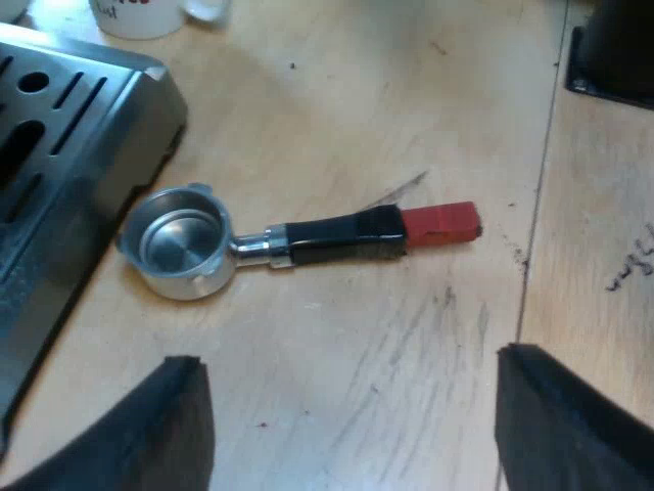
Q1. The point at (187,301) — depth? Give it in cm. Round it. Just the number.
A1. 37

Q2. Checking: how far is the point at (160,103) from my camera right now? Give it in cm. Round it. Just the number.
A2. 39

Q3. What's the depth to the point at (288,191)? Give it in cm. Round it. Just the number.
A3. 42

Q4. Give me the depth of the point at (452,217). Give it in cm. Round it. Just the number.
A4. 38

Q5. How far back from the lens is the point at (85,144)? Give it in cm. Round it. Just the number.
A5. 35

